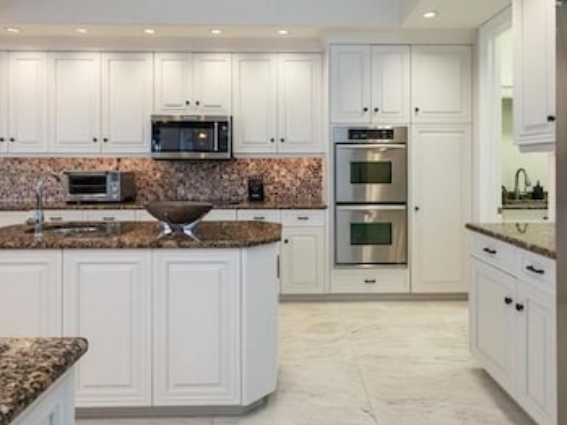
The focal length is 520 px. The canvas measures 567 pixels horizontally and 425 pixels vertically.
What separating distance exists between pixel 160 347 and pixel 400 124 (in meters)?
2.94

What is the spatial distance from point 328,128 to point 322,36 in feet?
2.68

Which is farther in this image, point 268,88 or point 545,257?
point 268,88

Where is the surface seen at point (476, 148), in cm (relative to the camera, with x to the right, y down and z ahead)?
(169, -57, 445)

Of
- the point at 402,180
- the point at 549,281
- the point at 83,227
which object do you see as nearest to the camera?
the point at 549,281

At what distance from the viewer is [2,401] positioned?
85 centimetres

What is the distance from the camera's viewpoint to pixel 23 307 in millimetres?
2528

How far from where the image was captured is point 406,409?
8.77 ft

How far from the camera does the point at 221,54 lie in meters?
4.78

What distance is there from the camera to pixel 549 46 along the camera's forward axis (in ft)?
7.93

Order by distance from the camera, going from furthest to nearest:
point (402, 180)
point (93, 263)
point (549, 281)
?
point (402, 180) → point (93, 263) → point (549, 281)

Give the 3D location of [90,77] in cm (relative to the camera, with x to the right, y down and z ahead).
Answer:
(-178, -127, 478)

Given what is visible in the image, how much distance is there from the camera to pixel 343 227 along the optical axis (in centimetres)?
463

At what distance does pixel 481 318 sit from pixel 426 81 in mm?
2351

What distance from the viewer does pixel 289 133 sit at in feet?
15.8

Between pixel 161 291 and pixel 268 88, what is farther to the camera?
pixel 268 88

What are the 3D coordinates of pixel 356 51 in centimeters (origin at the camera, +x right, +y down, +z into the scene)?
(65, -143, 445)

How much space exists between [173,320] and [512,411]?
67.7 inches

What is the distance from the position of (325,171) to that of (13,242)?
283cm

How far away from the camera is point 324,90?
15.5 feet

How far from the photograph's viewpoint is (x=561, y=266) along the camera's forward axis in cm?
190

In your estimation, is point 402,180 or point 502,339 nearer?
point 502,339

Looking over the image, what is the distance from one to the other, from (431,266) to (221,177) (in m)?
2.17
